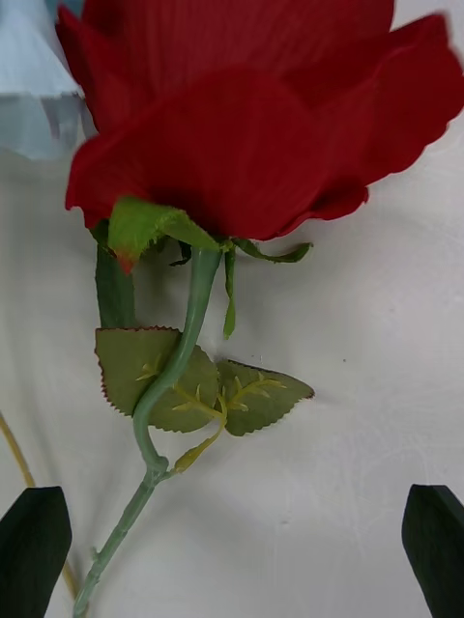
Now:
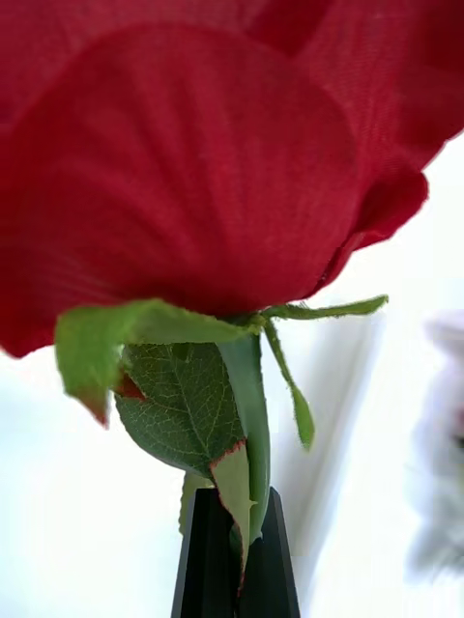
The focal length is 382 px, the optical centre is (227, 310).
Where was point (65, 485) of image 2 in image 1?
out of view
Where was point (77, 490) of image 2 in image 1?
out of view
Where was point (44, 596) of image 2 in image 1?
out of view
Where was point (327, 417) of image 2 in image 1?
out of view
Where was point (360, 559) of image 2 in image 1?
out of view
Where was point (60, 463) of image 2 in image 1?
out of view
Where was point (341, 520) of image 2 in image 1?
out of view
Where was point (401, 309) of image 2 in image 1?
out of view
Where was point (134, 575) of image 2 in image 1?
out of view
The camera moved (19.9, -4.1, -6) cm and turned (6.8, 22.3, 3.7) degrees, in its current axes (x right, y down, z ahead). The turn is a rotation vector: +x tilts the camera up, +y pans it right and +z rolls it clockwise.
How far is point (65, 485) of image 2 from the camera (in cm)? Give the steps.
Same point in image 1: out of view, so can't triangulate
Estimated depth ~ 23.1 cm
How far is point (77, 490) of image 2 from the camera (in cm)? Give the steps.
Same point in image 1: out of view, so can't triangulate
Estimated depth ~ 23.3 cm
